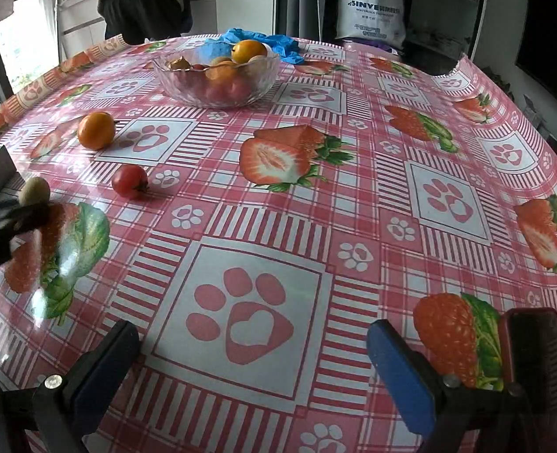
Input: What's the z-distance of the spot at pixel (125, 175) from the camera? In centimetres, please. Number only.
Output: 14.3
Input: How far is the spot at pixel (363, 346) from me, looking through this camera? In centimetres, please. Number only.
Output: 10.8
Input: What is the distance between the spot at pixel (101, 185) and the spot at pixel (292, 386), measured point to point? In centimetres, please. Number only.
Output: 17.6
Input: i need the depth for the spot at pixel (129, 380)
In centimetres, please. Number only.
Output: 8.8
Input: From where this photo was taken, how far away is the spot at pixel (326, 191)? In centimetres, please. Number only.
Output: 16.8
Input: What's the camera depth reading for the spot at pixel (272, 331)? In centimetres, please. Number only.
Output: 10.9
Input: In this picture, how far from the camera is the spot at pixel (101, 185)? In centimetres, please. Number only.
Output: 16.2
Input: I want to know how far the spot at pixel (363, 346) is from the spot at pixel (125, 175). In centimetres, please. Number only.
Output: 15.9
